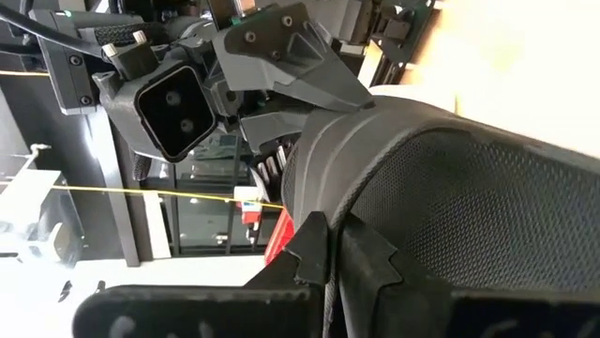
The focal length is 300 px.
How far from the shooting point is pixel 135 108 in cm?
16.4

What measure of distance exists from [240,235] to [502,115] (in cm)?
542.7

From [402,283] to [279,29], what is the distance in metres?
0.151

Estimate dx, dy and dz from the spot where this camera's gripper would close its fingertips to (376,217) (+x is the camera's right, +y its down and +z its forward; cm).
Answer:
(2.5, 0.2, 3.4)

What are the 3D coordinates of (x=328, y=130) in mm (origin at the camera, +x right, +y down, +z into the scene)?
(12, -19, 143)

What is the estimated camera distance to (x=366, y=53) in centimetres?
70.7

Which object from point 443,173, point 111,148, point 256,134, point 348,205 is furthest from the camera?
point 111,148

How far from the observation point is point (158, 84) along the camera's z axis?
0.172 metres

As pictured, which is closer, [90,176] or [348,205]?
[348,205]

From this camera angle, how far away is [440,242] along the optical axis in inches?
5.30

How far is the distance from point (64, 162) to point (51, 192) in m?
0.421

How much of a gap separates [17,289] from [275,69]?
5357mm

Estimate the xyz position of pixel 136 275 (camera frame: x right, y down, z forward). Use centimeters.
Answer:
(-283.0, 175.6, 511.7)

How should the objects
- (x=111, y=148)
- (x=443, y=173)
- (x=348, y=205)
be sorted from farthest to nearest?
(x=111, y=148) > (x=443, y=173) > (x=348, y=205)

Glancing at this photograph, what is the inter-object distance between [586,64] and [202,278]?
588.7cm

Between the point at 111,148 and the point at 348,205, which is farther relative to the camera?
the point at 111,148

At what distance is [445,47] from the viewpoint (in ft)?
1.563

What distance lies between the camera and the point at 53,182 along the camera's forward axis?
3929 mm

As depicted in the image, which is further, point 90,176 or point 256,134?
point 90,176

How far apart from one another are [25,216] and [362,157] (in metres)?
4.858

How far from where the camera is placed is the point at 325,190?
11.7cm

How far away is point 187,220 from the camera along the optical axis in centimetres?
506.5

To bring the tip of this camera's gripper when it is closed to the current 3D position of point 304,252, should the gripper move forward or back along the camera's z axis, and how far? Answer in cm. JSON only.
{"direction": "back", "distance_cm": 3.8}

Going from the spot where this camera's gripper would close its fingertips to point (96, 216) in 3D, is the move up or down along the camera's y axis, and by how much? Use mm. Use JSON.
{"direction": "down", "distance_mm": 637}

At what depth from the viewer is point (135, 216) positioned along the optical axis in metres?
4.740

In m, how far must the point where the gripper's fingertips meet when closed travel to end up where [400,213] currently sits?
0.047

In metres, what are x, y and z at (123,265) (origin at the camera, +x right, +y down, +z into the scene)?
(-3.058, 1.582, 5.122)
